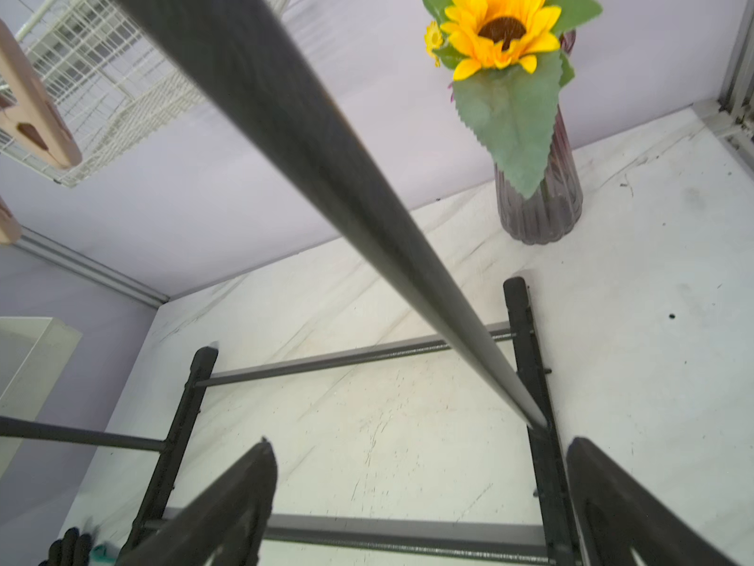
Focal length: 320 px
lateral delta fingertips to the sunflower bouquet right by 0.052 metres
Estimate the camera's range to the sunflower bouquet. 0.224 metres
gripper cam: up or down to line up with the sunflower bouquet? up
